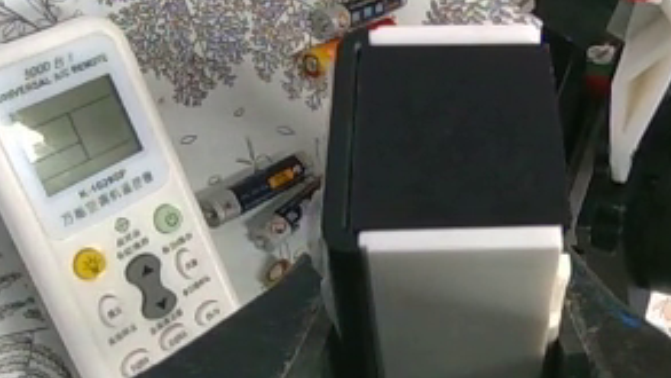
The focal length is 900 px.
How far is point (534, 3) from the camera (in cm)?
18.9
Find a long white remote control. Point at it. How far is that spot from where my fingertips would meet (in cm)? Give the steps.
Where the fingertips would meet: at (450, 243), depth ≈ 14.9 cm
Long white remote control: at (51, 108), depth ≈ 22.5 cm
Forward = object depth - fingertip depth = 22.5 - 14.9 = 7.6 cm
Right of the fingertips ≈ -10.1 cm
Down from the fingertips ≈ -2.4 cm
Total distance = √(forward² + right² + down²) = √(7.6² + (-10.1)² + (-2.4)²) = 12.9 cm
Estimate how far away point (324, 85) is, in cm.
32.3
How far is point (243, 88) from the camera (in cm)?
29.7
